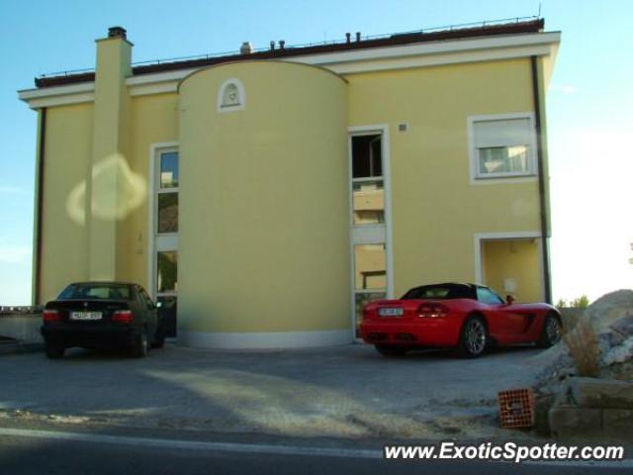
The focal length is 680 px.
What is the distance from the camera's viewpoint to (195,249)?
15.1 meters

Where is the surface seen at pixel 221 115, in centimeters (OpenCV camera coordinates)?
(-213, -273, 1524)

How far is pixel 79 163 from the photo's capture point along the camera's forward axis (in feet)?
61.1

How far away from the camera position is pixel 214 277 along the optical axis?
48.4ft

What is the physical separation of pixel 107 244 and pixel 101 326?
227 inches

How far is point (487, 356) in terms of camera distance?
37.6 ft

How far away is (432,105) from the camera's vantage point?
636 inches

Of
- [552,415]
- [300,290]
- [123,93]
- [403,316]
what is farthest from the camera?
[123,93]

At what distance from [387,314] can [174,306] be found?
7.61 m

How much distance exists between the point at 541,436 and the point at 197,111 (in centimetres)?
1164

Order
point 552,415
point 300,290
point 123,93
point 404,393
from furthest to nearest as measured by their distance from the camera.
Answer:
1. point 123,93
2. point 300,290
3. point 404,393
4. point 552,415

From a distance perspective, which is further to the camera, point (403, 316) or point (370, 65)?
point (370, 65)

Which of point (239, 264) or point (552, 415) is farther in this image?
point (239, 264)

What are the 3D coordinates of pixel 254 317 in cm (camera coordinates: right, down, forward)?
(-131, 168, 1441)

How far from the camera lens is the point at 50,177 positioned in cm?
1888

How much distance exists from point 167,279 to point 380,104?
6.90 metres

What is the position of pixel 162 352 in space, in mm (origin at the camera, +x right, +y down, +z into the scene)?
(-3118, 2336, 13836)

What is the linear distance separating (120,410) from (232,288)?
739 centimetres

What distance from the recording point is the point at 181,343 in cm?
1547

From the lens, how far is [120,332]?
11.9 metres

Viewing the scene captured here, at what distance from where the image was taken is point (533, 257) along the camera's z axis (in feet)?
57.0

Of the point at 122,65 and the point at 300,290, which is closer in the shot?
the point at 300,290

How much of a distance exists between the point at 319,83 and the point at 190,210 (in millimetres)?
4114
